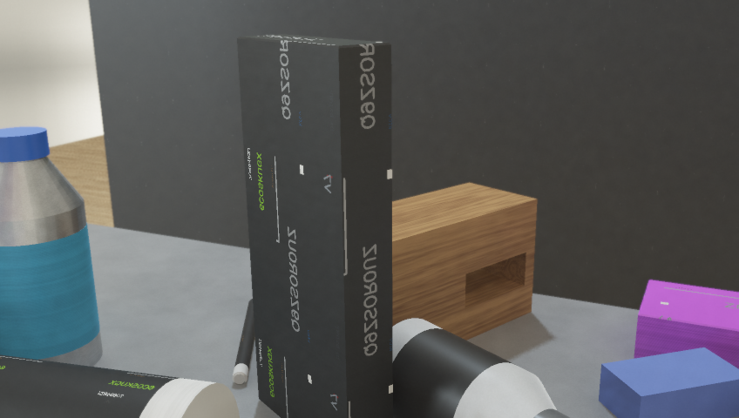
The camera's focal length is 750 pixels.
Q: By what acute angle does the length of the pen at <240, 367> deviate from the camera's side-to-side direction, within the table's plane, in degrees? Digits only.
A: 86
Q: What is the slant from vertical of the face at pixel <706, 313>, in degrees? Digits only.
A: 90
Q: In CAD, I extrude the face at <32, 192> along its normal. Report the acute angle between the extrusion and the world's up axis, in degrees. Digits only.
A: 59
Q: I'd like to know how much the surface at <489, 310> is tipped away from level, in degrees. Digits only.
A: 90
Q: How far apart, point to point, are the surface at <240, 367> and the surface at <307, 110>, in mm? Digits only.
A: 169
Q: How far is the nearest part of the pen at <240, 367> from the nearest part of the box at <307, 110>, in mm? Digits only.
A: 17
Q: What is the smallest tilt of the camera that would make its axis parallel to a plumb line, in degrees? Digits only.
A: 74
